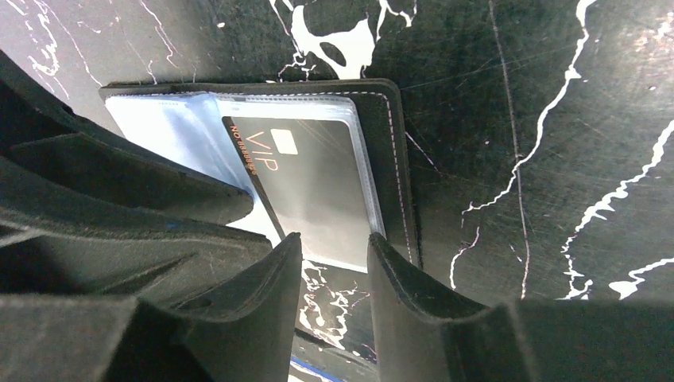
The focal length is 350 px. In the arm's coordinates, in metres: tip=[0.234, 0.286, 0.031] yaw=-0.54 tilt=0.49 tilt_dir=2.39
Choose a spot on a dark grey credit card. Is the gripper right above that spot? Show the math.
Dark grey credit card: at (313, 179)
Spot straight below the gripper: (329, 221)
Error right in the picture ≈ -0.007 m
Error up in the picture ≈ 0.023 m
Picture right, in the arm's axes = (cos(yaw), sin(yaw)) = (cos(-0.54), sin(-0.54)) = (0.858, -0.514)
Picture up, in the arm's axes = (-sin(yaw), cos(yaw)) = (0.514, 0.858)
Move = error right × picture right + error up × picture up = -0.007 × (0.858, -0.514) + 0.023 × (0.514, 0.858) = (0.006, 0.023) m
Goal = tip + move = (0.234, 0.286) + (0.006, 0.023) = (0.240, 0.309) m
Length of the move = √(0.006² + 0.023²) = 0.024 m
Lined up (within 0.02 m)? 0.024 ≥ 0.02, so no
